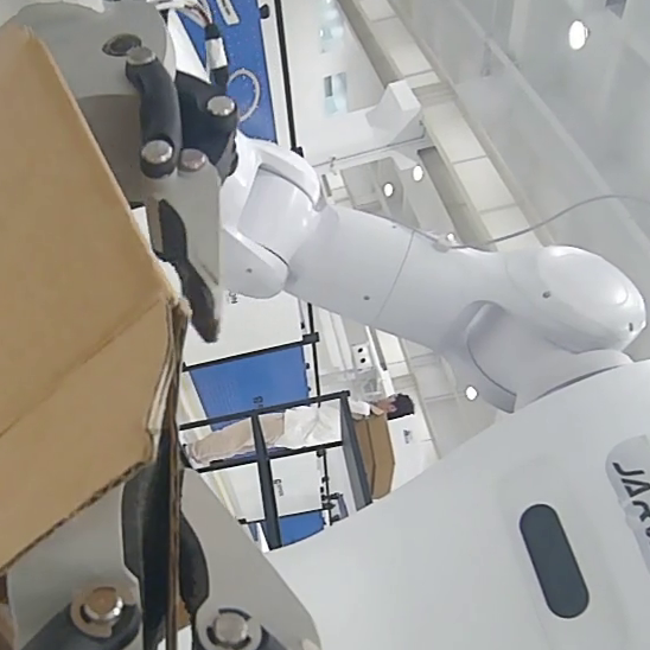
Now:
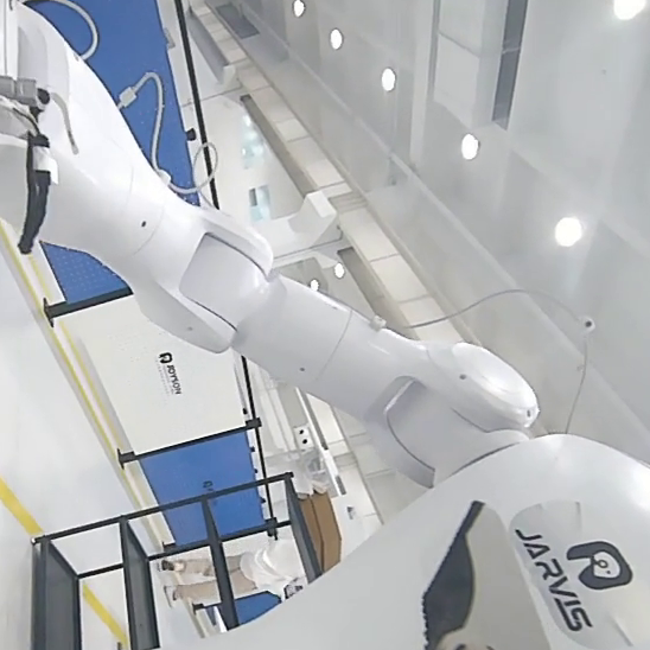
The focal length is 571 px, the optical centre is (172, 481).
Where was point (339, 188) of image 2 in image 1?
[426, 77]
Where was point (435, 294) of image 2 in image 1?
[522, 203]
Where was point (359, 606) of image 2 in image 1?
[419, 535]
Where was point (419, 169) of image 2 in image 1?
[518, 58]
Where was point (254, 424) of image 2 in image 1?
[311, 338]
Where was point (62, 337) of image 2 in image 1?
hidden
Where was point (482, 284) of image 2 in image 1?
[575, 194]
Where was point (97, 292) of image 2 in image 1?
hidden
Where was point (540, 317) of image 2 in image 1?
[636, 235]
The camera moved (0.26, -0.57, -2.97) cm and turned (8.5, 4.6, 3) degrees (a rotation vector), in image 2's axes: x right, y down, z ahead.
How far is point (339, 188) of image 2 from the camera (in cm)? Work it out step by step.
In image 1: (426, 77)
Lens distortion: too large to triangulate
Estimated depth ~ 580.6 cm
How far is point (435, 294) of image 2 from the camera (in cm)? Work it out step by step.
In image 1: (522, 203)
Lens distortion: too large to triangulate
Estimated depth ~ 518.0 cm
